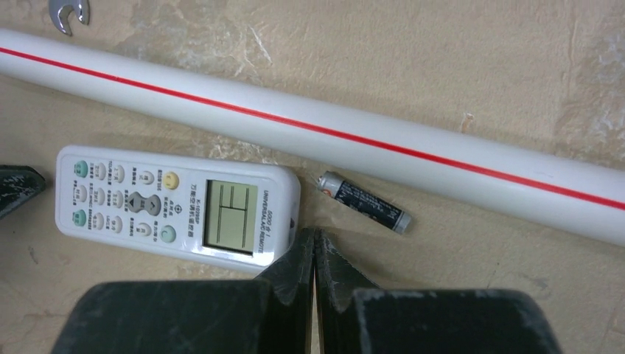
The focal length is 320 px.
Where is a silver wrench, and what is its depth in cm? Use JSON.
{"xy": [61, 14], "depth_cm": 18.2}
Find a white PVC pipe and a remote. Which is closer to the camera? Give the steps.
White PVC pipe: at (554, 191), depth ~ 10.3 cm
Remote: at (207, 210), depth ~ 14.5 cm
Compare the depths: 10.3 < 14.5
Closer to the camera: white PVC pipe
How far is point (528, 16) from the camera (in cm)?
12.7
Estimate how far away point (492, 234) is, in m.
0.134
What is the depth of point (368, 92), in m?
0.144
